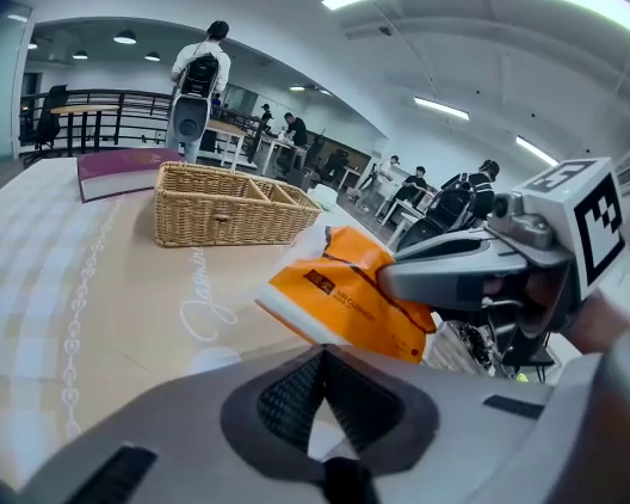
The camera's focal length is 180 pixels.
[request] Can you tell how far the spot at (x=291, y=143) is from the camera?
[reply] Approx. 343 centimetres
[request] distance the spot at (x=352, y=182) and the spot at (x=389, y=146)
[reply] Approx. 151 centimetres
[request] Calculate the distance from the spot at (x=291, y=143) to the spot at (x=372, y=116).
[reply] Approx. 242 centimetres
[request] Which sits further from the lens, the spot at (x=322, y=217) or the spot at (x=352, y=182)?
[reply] The spot at (x=352, y=182)
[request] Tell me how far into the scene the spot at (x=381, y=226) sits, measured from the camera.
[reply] Approx. 408 centimetres
